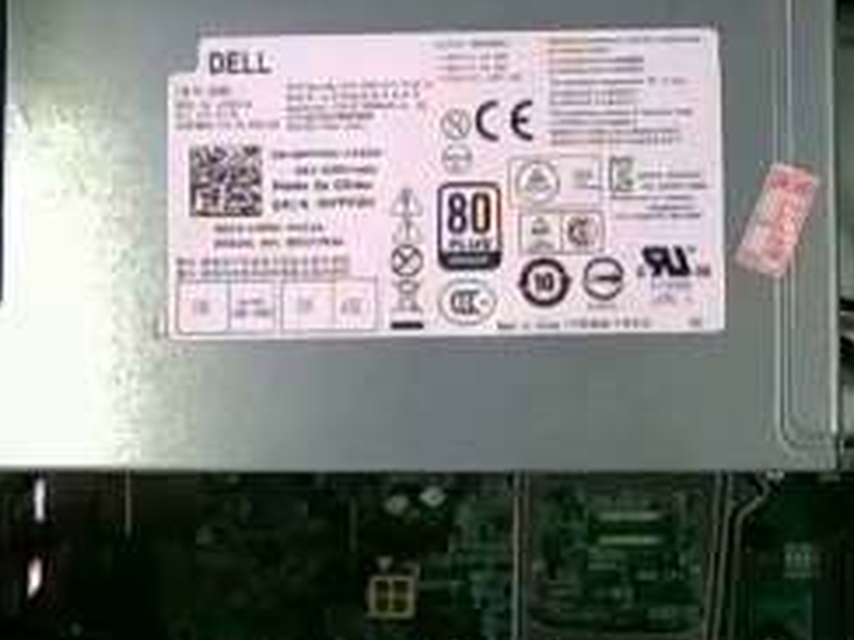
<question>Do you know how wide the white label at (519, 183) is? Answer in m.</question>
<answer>About 0.043 m.</answer>
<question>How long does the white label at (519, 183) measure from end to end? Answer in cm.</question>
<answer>Roughly 7.7 cm.</answer>
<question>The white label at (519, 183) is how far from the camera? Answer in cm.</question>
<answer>Roughly 19.3 cm.</answer>
